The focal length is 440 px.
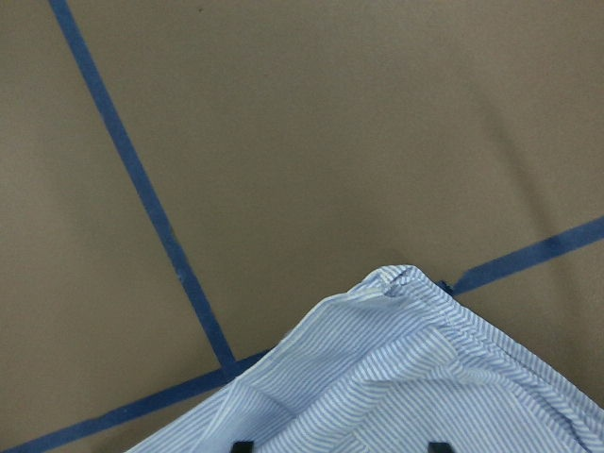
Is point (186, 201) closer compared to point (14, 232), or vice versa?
point (186, 201)

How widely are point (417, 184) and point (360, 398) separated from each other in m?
0.11

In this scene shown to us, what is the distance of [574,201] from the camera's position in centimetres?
20.7

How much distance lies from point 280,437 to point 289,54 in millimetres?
198

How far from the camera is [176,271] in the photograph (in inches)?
10.05

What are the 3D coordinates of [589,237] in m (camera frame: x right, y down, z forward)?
(0.136, 0.006, 0.207)

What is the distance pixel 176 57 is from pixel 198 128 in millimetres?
42

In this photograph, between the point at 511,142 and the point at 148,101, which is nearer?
the point at 511,142

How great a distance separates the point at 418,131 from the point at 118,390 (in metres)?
0.23

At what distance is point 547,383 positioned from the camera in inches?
8.05

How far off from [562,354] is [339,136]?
15.5cm

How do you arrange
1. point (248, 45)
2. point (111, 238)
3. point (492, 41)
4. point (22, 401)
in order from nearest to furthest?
point (492, 41), point (248, 45), point (111, 238), point (22, 401)

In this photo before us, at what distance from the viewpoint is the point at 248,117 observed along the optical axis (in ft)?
0.78

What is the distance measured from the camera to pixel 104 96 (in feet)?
0.84

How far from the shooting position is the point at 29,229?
27.5 cm

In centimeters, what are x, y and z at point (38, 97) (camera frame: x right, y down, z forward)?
(-16.1, -7.8, 26.5)

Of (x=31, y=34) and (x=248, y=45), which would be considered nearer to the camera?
(x=248, y=45)

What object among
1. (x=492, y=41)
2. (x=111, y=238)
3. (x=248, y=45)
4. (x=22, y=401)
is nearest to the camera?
(x=492, y=41)

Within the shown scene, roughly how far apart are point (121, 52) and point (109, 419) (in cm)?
22.3

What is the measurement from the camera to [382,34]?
22.0 centimetres

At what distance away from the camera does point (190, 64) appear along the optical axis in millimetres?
243

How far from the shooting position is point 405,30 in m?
0.22

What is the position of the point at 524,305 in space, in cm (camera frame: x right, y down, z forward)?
(11.0, 4.0, 21.6)
